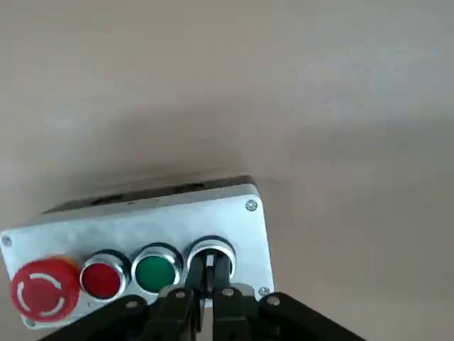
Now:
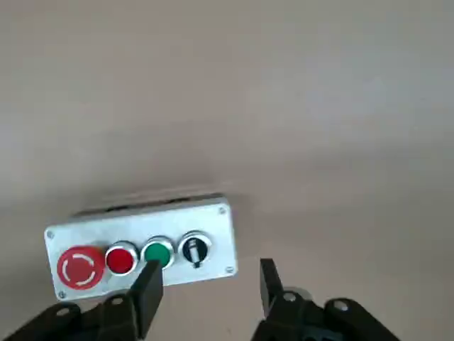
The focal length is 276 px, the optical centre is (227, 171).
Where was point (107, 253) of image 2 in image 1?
[83, 270]
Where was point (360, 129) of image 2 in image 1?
out of view
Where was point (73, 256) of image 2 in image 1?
[31, 277]
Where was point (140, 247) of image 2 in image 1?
[130, 260]
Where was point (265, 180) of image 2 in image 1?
[312, 160]
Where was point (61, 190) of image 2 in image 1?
[39, 176]
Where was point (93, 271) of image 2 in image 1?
[62, 297]
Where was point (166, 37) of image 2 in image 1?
out of view
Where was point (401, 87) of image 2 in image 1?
out of view
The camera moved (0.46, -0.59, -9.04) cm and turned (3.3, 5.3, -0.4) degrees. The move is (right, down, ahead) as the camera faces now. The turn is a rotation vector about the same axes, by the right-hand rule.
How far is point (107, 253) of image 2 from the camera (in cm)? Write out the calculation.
In image 1: (83, 270)
Lens distortion: small
Without the rotation = (83, 270) rotated by (-3.3, -5.3, 0.4) degrees = (44, 293)
Disparity in x = 44 - 107 = -63 px
Pixels from centre = 44 - 227 = -183 px
Depth = (focal length × move right - pixels from centre × move ahead) / disparity = (276 × 0.46 - (-183) × (-9.04)) / (-63) = (126.96 - 1654.32) / (-63) = -1527.36 / (-63) = 24.2 cm
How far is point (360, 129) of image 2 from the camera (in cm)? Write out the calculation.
In image 1: out of view, so can't triangulate
Estimated depth ≈ 32.8 cm
